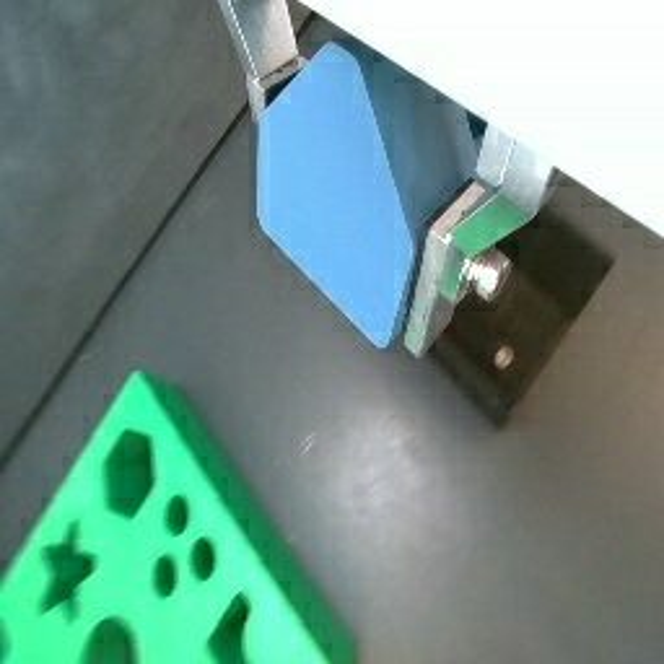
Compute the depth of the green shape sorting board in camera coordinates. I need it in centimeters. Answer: That's 29.3 cm.
